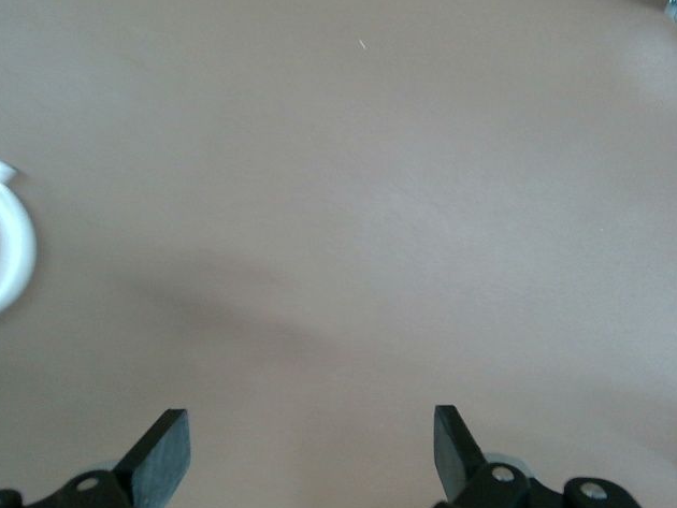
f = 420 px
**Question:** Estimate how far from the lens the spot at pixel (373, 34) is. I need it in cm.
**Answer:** 41.4 cm.

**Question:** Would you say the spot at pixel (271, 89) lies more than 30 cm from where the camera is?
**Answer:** Yes.

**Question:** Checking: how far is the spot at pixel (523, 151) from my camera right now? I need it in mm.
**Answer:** 437 mm.

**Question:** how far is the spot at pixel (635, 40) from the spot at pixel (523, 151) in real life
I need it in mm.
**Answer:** 167 mm.

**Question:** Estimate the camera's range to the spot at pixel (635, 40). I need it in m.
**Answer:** 0.437 m.

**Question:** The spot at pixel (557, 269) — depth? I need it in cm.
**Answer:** 45.1 cm.

